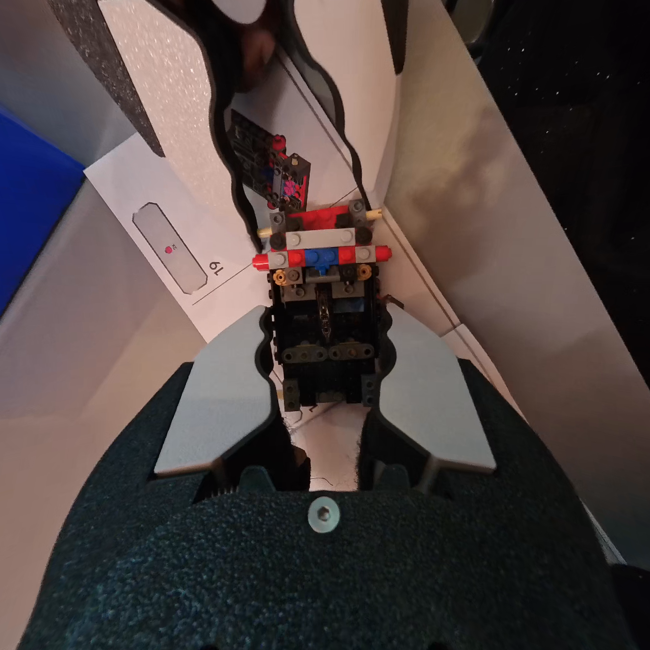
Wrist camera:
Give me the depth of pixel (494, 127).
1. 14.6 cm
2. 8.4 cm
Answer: 1
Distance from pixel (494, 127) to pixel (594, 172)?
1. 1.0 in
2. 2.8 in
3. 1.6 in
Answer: 2
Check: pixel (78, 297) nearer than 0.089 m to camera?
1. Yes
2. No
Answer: 2
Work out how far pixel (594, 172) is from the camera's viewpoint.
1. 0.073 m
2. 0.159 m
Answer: 2
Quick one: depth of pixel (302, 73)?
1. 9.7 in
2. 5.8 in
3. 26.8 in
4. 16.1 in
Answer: 2
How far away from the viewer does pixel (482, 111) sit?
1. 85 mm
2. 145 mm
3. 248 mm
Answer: 2
